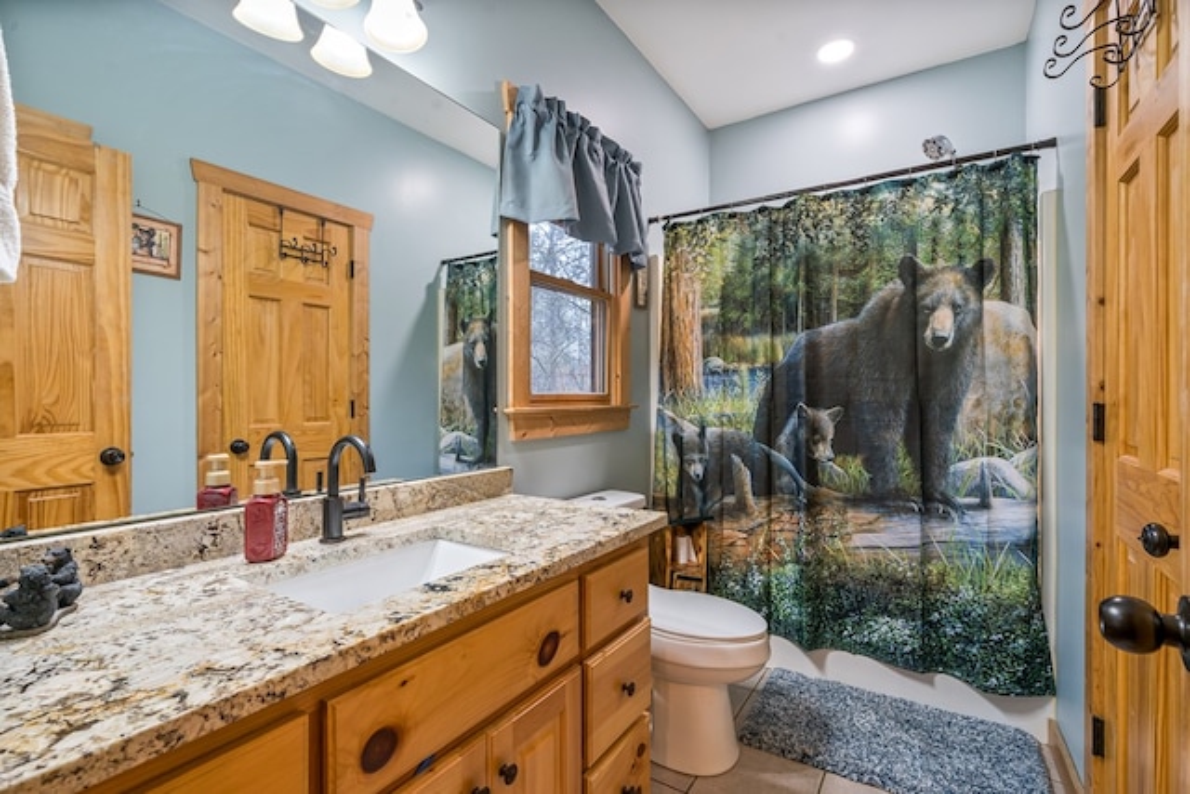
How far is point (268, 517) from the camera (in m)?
0.94
